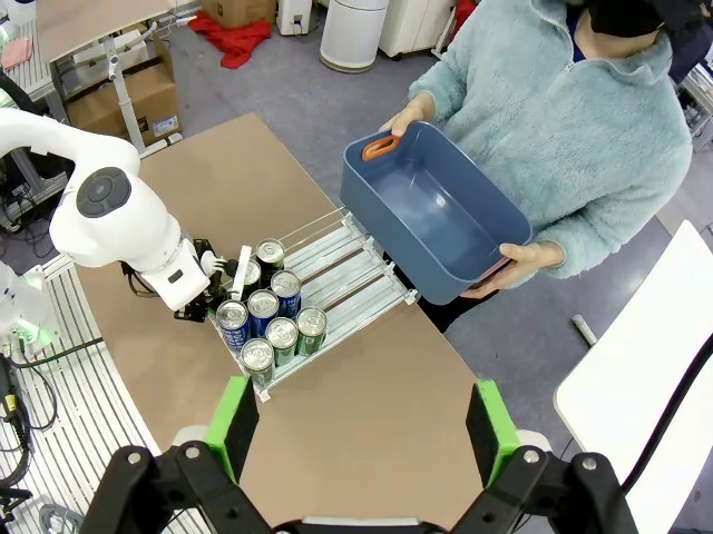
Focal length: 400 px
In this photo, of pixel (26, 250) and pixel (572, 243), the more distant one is pixel (26, 250).
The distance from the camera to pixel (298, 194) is ninety-three centimetres.
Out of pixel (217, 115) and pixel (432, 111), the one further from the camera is pixel (217, 115).
